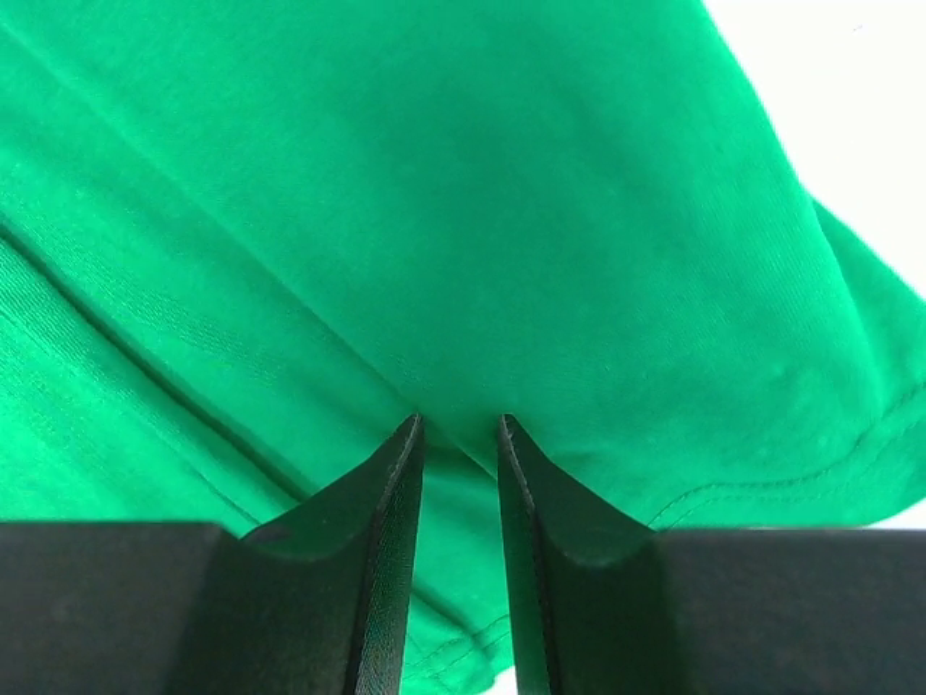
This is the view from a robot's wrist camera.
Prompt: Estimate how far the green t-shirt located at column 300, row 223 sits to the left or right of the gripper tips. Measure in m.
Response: 0.036 meters left

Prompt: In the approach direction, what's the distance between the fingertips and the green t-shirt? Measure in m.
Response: Around 0.026 meters

